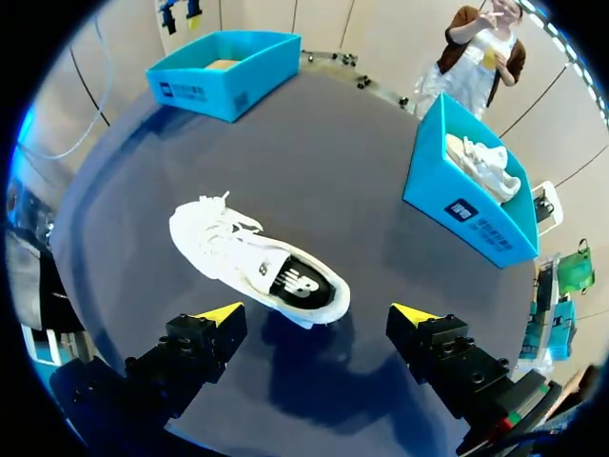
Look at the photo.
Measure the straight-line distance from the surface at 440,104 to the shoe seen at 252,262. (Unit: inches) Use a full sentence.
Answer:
The vector from the surface at 440,104 to the shoe seen at 252,262 has a length of 19.4 inches.
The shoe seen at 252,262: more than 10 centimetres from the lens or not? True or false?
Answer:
true
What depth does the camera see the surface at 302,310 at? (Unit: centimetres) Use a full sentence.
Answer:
Relative to the camera, the surface at 302,310 sits at a depth of 20.8 centimetres.
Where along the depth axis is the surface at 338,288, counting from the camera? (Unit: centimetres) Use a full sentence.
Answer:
The range from the camera to the surface at 338,288 is 21.6 centimetres.
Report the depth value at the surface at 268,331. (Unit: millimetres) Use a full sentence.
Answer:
Looking through the camera, the surface at 268,331 is about 273 millimetres away.
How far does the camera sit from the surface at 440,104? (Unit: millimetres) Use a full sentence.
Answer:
Measured from the camera, the surface at 440,104 is 323 millimetres away.
